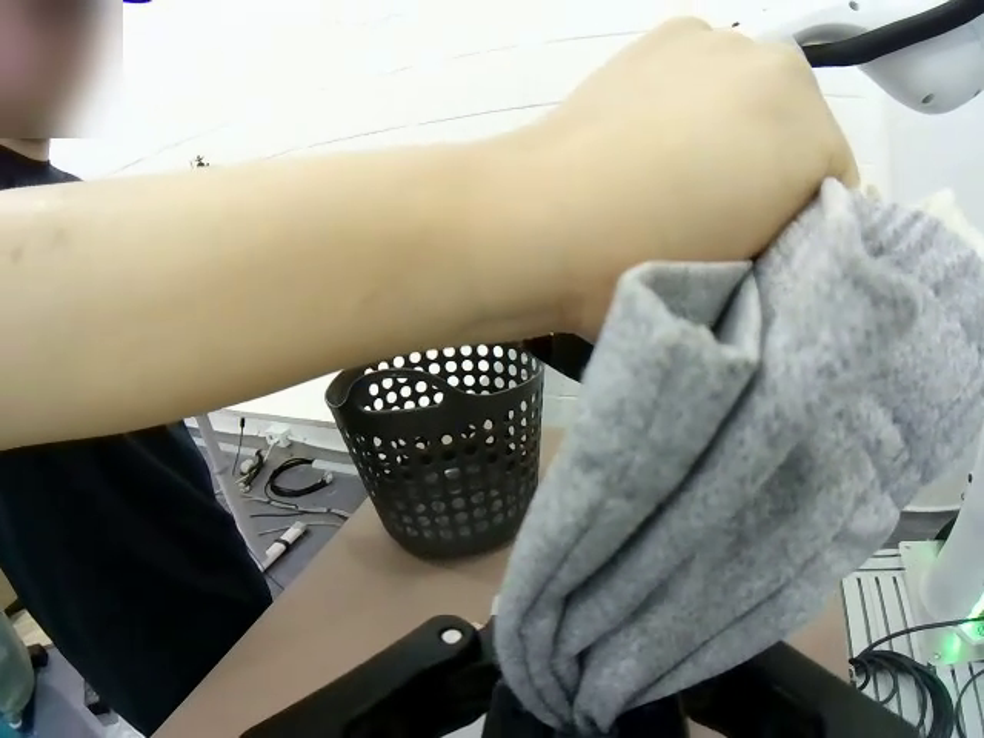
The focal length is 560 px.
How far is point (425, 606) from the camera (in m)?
0.538
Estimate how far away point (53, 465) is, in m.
0.378
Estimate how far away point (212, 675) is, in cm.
45.5
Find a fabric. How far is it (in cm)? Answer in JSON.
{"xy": [125, 557], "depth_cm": 43.6}
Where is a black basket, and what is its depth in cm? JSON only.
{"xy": [438, 426], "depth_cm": 50.5}
